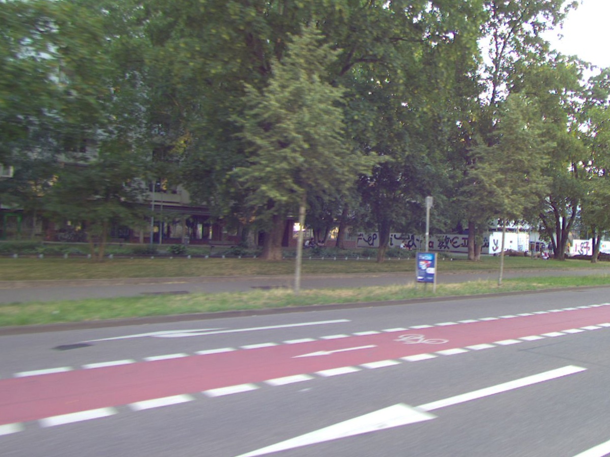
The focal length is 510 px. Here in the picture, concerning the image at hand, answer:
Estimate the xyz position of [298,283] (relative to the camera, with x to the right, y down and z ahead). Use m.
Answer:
(-0.18, 1.74, 16.67)

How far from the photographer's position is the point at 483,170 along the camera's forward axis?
57.0 feet

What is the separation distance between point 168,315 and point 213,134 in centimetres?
835

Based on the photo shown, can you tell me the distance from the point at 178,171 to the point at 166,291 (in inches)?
285

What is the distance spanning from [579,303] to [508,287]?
3.35 metres

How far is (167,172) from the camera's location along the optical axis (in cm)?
1990

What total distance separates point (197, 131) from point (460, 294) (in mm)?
9580

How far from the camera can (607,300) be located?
548 inches

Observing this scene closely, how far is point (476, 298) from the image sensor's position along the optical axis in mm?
14700

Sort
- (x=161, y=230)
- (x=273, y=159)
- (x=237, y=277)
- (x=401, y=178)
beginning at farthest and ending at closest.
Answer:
(x=161, y=230) → (x=401, y=178) → (x=237, y=277) → (x=273, y=159)

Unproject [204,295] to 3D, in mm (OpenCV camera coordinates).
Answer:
(-2548, 1661, 13267)

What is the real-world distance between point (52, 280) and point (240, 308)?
6.24 meters

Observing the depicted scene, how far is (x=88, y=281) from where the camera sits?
14.8 meters

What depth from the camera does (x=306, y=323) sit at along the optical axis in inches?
383

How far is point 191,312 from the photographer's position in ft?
34.1

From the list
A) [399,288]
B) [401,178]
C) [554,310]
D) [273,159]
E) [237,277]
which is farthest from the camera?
[401,178]

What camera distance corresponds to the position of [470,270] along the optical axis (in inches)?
929

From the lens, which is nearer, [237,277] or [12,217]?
[237,277]

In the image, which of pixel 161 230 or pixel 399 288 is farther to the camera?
pixel 161 230

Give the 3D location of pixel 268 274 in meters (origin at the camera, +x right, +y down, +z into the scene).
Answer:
(-1.23, 1.55, 17.82)

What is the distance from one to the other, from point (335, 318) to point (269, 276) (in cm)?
757

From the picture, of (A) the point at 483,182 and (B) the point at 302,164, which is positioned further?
(A) the point at 483,182

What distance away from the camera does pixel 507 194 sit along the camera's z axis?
1797 centimetres
